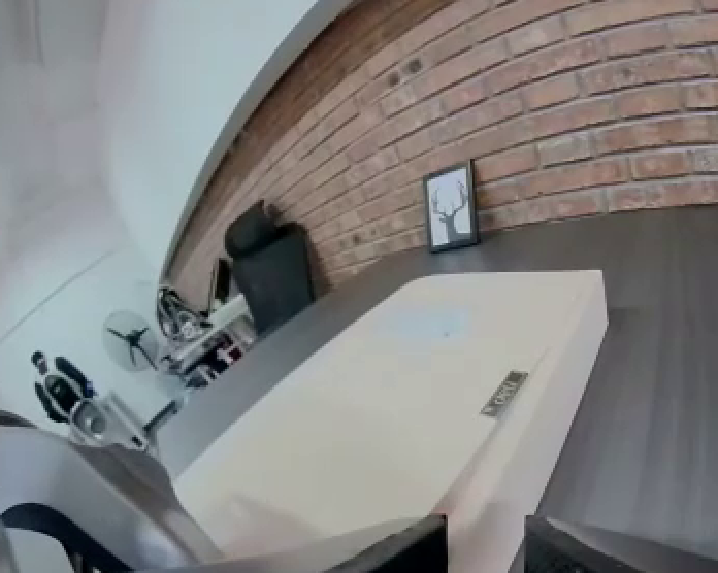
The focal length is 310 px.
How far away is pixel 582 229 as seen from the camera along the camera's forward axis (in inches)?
19.03

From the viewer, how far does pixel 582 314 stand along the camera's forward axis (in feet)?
0.510

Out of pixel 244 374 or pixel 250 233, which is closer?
pixel 244 374

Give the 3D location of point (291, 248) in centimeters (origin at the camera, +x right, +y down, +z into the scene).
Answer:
(-26.8, -15.4, 133.8)

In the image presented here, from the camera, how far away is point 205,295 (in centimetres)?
305.1

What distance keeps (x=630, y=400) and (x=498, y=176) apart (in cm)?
64.0

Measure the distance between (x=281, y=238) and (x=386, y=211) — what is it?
0.561 m

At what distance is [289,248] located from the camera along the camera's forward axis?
1345 millimetres

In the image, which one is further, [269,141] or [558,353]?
[269,141]

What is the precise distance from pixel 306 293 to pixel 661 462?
128.9cm

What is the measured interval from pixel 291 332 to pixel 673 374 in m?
0.713

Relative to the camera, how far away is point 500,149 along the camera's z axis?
2.097 ft

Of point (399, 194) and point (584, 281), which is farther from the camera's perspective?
point (399, 194)

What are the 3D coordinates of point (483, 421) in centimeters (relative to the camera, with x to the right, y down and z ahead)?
(5.2, 5.9, 11.9)

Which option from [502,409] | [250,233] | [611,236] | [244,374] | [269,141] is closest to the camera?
[502,409]

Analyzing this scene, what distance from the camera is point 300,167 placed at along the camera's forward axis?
1183mm

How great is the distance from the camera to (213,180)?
175.2cm

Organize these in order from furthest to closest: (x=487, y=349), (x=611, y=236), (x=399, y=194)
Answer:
(x=399, y=194) → (x=611, y=236) → (x=487, y=349)

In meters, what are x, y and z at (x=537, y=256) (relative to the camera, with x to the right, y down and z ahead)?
(0.281, -0.061, 0.457)

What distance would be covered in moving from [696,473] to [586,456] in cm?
6.3

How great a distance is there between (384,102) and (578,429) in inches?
34.61

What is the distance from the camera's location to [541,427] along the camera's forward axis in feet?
0.373

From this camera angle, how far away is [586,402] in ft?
0.515
